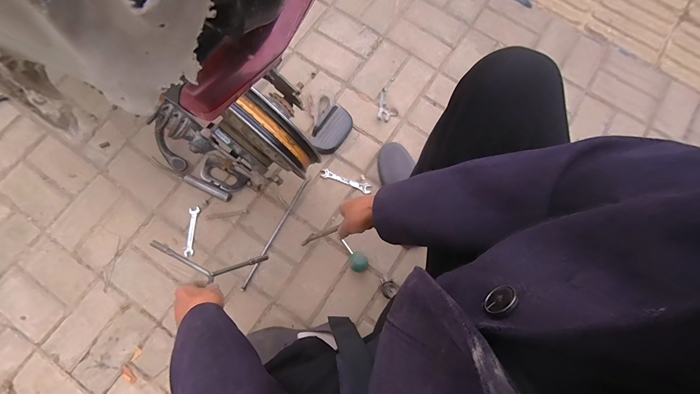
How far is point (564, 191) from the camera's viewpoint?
0.873 ft

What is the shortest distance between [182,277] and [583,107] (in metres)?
1.285

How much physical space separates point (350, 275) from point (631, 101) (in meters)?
1.036

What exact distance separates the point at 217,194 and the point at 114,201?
0.297m

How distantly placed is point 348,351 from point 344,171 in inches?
21.24

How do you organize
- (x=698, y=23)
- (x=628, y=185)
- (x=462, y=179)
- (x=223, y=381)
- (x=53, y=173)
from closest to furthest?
1. (x=628, y=185)
2. (x=223, y=381)
3. (x=462, y=179)
4. (x=53, y=173)
5. (x=698, y=23)

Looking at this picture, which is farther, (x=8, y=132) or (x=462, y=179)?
(x=8, y=132)

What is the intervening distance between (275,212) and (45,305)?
0.624 meters

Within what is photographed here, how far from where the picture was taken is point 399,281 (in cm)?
76.3

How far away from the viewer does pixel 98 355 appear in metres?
0.729

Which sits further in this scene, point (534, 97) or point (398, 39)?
point (398, 39)

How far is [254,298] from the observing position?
0.752m

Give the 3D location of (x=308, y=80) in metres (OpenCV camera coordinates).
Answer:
(-0.128, -0.356, 0.904)

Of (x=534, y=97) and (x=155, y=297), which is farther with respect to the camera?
(x=155, y=297)

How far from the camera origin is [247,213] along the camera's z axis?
2.636 ft

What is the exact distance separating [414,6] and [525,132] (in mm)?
787

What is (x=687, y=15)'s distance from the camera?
3.484 ft

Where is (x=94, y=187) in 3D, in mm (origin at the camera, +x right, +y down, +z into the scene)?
(-713, -25, 825)

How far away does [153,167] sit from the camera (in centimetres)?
82.7

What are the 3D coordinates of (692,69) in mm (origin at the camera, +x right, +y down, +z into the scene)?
(1166, -433, 1007)

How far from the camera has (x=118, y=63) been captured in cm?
8.1

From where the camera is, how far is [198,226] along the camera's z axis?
797 mm

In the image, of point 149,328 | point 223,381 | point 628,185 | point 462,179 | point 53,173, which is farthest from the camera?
point 53,173
